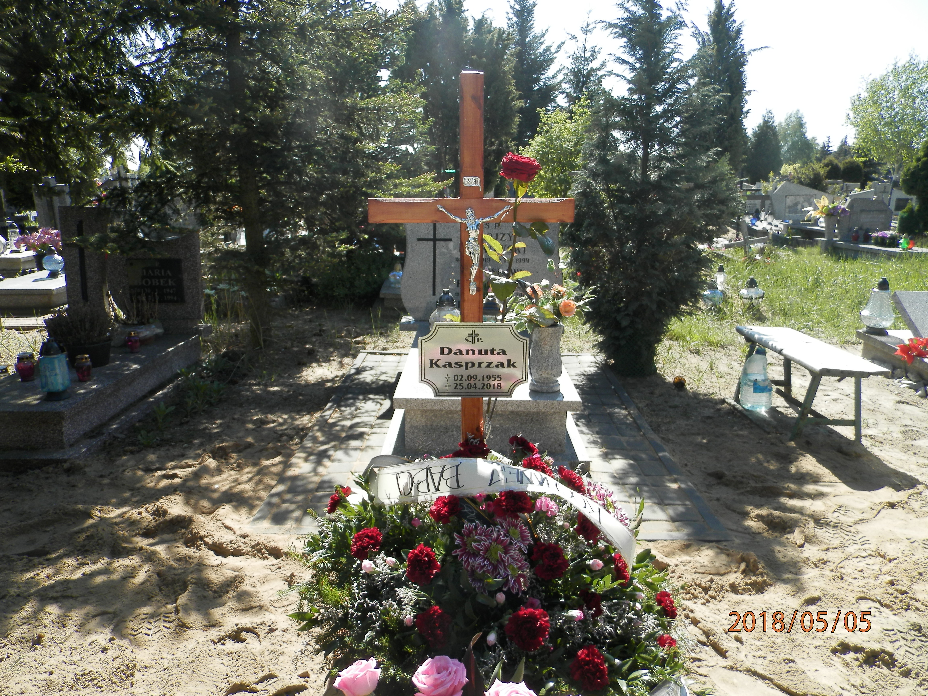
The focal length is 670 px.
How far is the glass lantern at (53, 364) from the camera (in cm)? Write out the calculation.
Endpoints: (48, 334), (53, 401)
True span ≈ 31.2 cm
Apparent span = √((53 − 48)² + (401 − 334)²) = 67 px
Distance = focal length × true span / apparent span = 670 × 31.2 / 67 = 312.0 cm
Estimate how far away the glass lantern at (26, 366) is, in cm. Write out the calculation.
Endpoints: (25, 351), (25, 381)
True span ≈ 15.7 cm
Apparent span = 381 − 351 = 30 px
Distance = focal length × true span / apparent span = 670 × 15.7 / 30 = 350.6 cm
